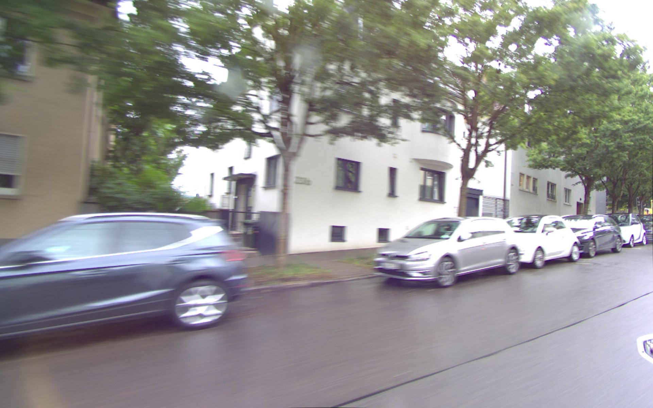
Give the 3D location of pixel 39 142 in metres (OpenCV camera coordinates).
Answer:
(-7.53, -1.59, 8.72)

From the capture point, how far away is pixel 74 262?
12.6 feet

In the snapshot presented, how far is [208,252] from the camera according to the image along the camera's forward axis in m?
4.65

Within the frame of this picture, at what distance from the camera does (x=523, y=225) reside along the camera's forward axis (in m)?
11.4

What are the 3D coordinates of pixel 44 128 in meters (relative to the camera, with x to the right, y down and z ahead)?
(-7.45, -1.98, 8.76)

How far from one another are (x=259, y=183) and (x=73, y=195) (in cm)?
671

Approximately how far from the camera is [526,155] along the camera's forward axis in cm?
1876

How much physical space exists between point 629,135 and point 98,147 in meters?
23.9

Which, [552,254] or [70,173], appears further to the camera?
[552,254]

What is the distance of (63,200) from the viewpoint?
353 inches

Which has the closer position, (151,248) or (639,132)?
(151,248)

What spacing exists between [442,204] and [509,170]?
24.5 feet

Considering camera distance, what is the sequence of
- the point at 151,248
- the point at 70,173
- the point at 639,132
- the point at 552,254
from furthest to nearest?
the point at 639,132 → the point at 552,254 → the point at 70,173 → the point at 151,248

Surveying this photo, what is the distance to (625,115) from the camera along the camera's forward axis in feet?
54.8

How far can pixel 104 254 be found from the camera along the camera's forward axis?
4.07 m

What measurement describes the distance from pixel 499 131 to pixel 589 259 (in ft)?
16.4

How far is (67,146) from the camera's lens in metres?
9.02

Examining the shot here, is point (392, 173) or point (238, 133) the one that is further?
point (392, 173)

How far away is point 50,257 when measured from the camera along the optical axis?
3.71 m

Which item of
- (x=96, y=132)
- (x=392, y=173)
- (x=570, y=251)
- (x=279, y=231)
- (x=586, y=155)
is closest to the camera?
(x=279, y=231)

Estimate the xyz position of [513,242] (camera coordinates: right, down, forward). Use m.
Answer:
(4.70, 0.88, 8.52)

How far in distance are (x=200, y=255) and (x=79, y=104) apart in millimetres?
7592

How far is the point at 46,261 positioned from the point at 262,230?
794 centimetres
